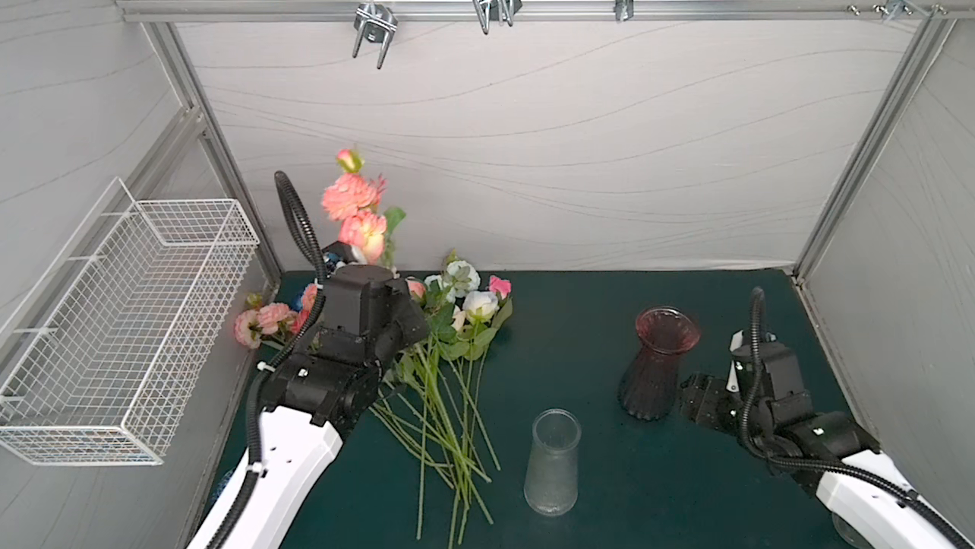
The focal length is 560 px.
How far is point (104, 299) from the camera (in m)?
0.717
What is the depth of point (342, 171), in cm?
74.3
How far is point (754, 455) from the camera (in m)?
0.595
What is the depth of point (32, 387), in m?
0.606
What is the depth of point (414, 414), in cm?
97.7
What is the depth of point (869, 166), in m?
1.050
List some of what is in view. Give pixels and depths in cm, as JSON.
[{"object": "red ribbed glass vase", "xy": [651, 395], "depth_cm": 95.0}, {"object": "white wire basket", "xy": [97, 360], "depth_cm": 69.5}]
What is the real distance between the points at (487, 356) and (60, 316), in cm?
65.8
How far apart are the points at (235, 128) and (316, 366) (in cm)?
70.8
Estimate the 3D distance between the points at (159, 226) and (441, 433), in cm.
53.3
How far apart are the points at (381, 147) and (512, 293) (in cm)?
39.0
